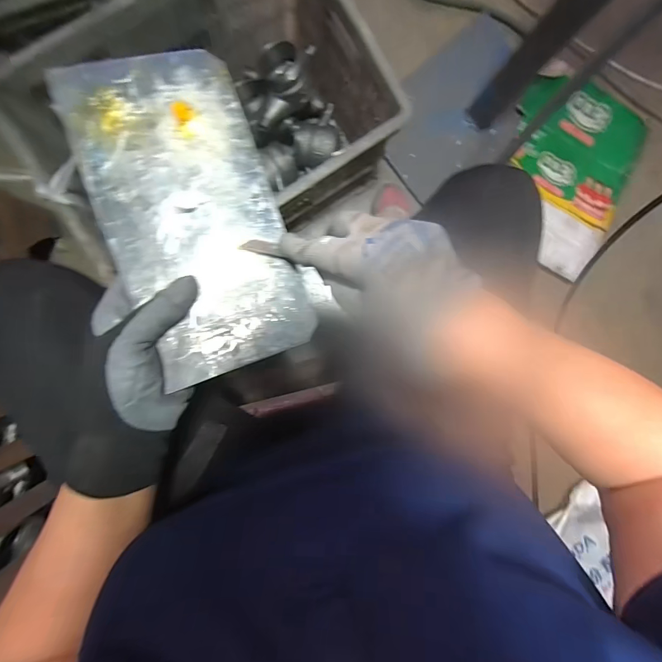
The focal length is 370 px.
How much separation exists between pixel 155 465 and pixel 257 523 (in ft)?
0.350

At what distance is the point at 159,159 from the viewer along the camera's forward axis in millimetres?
271

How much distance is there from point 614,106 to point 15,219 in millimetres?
1138

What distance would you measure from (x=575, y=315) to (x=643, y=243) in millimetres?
218

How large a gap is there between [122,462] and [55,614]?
0.322 ft

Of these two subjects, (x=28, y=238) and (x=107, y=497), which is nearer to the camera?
(x=107, y=497)

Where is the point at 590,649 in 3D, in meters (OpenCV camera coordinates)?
(0.090, 0.111, 0.128)

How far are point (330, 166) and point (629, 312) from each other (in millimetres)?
702

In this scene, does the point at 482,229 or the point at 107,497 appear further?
the point at 482,229

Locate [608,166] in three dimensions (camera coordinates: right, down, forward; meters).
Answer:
(0.564, -0.336, 0.730)

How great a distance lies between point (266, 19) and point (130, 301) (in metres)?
0.587

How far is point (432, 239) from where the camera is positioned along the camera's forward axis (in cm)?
22.9

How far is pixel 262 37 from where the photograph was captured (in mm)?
618

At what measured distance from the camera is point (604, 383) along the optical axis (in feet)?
0.732

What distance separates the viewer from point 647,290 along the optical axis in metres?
0.754

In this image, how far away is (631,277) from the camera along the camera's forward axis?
2.444 ft

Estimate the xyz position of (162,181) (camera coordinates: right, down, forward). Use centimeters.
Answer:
(-12.0, -10.7, 26.7)

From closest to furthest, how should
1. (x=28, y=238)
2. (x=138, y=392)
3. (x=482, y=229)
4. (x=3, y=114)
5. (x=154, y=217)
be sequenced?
(x=138, y=392), (x=154, y=217), (x=482, y=229), (x=3, y=114), (x=28, y=238)

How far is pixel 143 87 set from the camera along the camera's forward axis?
0.877ft

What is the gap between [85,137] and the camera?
25.8 centimetres

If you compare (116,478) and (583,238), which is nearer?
(116,478)

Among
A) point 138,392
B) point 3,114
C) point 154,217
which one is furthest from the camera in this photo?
point 3,114

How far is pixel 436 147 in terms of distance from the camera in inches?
28.48
